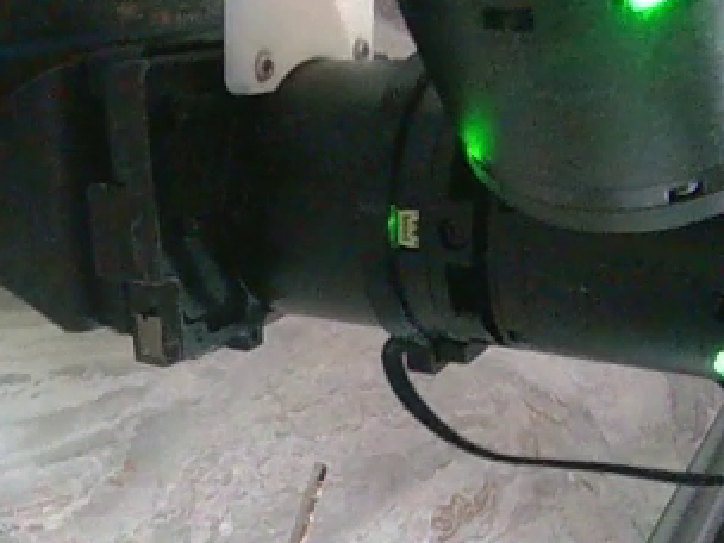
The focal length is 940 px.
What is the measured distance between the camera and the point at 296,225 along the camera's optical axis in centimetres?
17.2

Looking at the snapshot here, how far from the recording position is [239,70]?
168 mm

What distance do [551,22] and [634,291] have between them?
0.181ft

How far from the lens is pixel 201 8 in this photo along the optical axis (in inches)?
10.11

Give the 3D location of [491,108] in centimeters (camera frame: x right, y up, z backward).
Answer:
(1.6, 2.0, -12.6)

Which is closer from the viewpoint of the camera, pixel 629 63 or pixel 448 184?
pixel 629 63

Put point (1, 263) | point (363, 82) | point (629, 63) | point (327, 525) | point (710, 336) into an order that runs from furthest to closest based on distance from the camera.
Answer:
1. point (327, 525)
2. point (1, 263)
3. point (363, 82)
4. point (710, 336)
5. point (629, 63)

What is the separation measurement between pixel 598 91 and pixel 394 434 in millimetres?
264

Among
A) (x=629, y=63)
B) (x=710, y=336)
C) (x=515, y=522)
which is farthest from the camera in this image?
(x=515, y=522)

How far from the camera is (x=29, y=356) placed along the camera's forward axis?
0.256 m

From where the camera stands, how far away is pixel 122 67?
0.165 m

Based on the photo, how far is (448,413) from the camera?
0.402 meters

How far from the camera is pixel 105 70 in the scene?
16.8 centimetres

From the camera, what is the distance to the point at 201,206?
17.3 centimetres

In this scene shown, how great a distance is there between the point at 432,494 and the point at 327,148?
0.760 feet

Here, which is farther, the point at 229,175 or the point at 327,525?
the point at 327,525

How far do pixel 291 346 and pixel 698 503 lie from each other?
0.301m

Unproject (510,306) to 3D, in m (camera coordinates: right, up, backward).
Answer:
(0.024, -0.006, -0.162)

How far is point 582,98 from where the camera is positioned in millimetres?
119

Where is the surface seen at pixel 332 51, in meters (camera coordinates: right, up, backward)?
(-0.006, 0.041, -0.183)

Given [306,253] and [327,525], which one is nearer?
[306,253]

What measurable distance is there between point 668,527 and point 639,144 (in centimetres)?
43.0
